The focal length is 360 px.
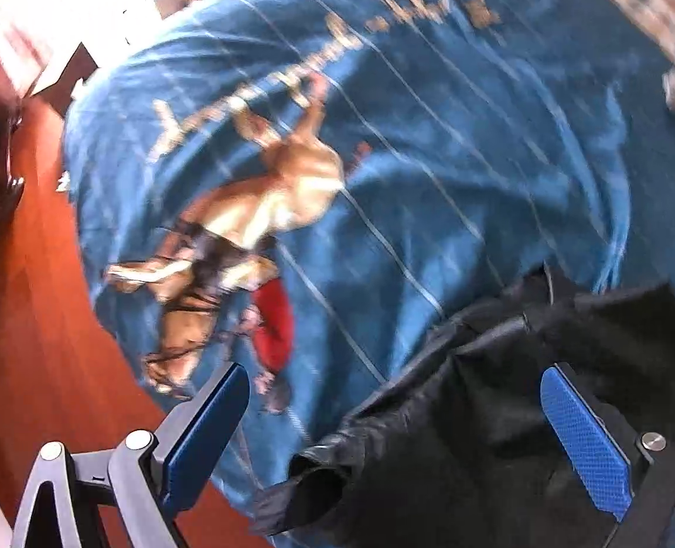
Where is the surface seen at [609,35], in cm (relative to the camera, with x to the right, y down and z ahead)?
(42.9, -39.3, 37.1)

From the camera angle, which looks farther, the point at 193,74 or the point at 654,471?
the point at 193,74

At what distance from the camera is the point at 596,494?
2.28 inches

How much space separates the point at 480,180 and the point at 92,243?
38.4 centimetres

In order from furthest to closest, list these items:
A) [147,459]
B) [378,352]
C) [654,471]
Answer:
[378,352] → [147,459] → [654,471]

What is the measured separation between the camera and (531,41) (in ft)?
1.151

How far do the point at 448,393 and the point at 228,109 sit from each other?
0.316 meters

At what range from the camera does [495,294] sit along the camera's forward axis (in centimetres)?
27.1

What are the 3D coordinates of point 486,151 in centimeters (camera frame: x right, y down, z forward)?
(13.8, -11.5, 30.7)

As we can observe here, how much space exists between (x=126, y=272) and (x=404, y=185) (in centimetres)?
26.1

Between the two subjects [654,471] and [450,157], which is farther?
[450,157]

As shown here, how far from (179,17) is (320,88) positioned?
10.74 inches

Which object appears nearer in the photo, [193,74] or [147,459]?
[147,459]

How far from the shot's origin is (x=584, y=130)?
1.036 feet

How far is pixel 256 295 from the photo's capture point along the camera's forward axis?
28.0 centimetres

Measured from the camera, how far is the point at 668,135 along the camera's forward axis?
31.7 cm

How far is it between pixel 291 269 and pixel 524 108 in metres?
0.292

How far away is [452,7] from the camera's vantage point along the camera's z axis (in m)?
0.360

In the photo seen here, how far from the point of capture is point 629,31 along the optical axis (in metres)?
0.383

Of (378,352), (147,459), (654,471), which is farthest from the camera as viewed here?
(378,352)

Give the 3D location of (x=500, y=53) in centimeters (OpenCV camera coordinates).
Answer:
(18.5, -26.2, 34.2)

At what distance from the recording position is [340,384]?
10.28 inches

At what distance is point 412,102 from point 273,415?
0.992 ft
